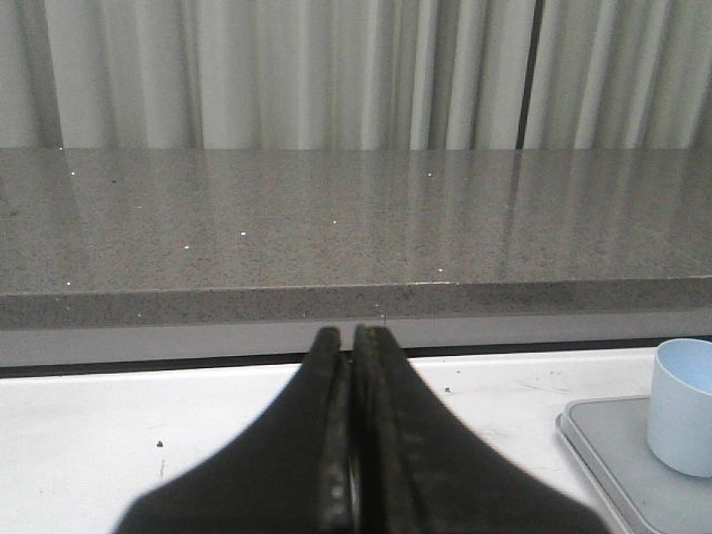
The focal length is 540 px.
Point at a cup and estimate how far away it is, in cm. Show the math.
Location: (681, 394)
Edges: (679, 339), (679, 471)
Apparent span = 471 − 339 = 132 px
Real span ≈ 9.8 cm
Depth = focal length × real span / apparent span = 540 × 9.8 / 132 = 40.1 cm
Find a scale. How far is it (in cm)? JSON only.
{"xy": [653, 500], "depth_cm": 39.8}
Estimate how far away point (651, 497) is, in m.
0.399
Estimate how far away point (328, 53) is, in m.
1.172
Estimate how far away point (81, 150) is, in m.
1.120
